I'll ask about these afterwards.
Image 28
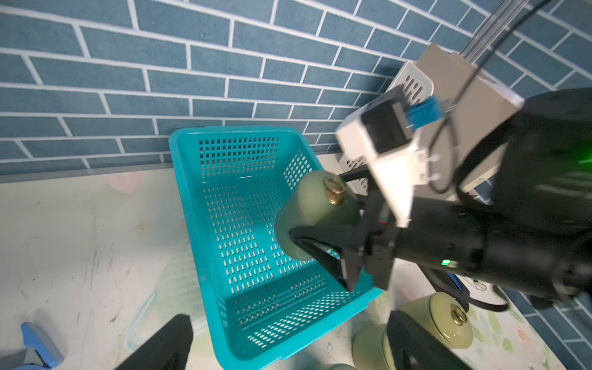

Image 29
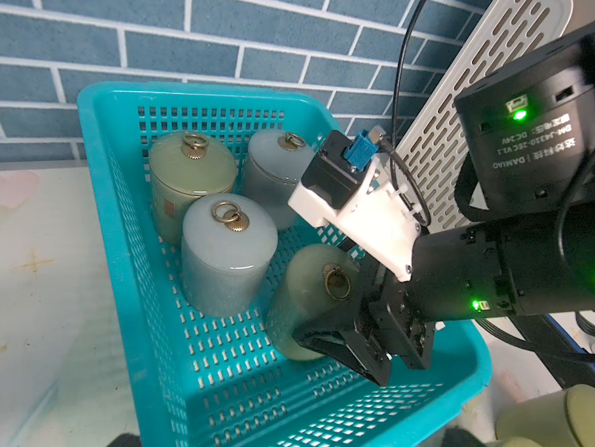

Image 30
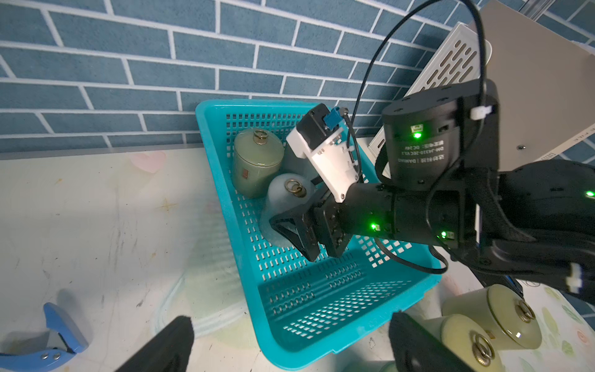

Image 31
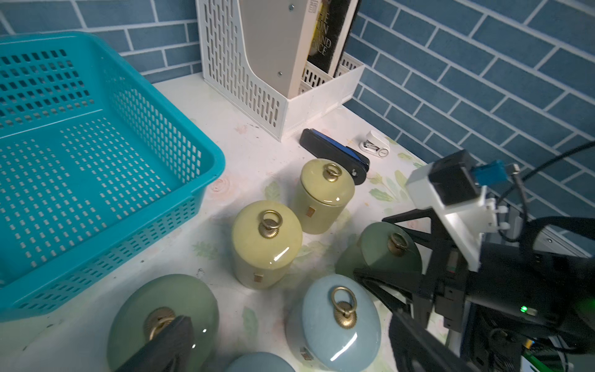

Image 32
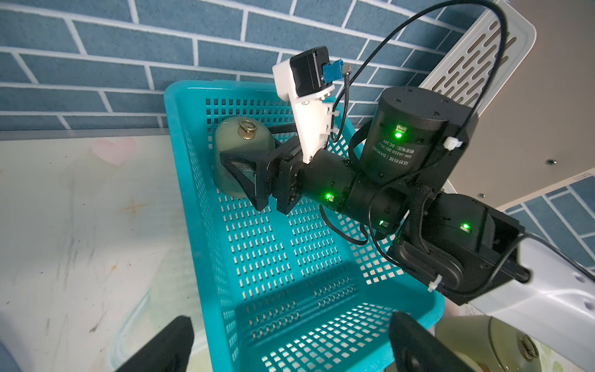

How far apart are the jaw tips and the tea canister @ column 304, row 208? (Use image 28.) Roughly 0.117m.
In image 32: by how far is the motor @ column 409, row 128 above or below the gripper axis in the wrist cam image Looks like 0.065m up.
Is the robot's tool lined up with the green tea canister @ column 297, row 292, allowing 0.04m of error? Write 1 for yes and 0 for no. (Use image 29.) 0
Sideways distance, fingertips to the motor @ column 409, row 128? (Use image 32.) Just about 0.077m right.
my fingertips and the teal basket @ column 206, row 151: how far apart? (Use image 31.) Distance is 0.218m.
